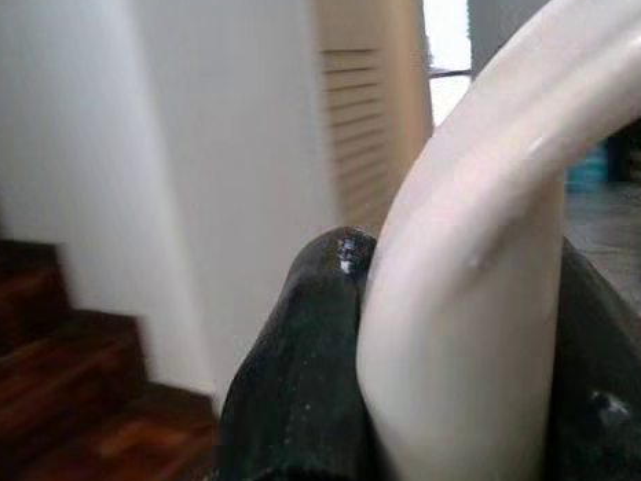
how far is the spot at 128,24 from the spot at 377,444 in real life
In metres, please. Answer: Roughly 1.027m in a straight line.
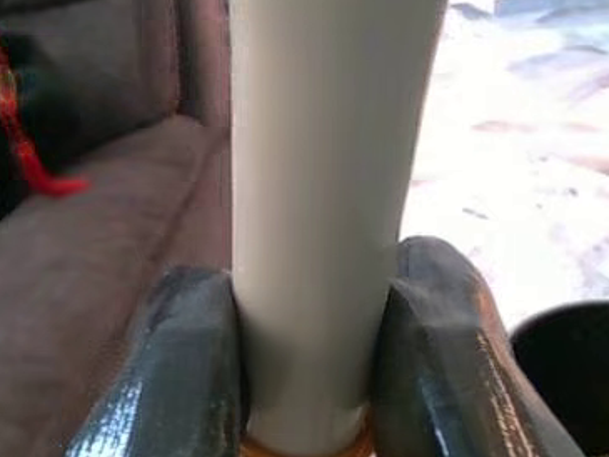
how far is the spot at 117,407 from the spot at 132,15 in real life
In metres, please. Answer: Roughly 0.864m in a straight line.
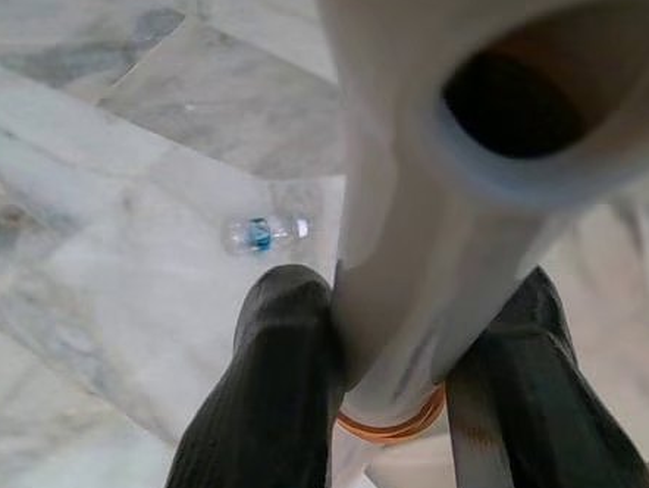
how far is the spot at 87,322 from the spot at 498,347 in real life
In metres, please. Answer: Roughly 0.779m in a straight line.
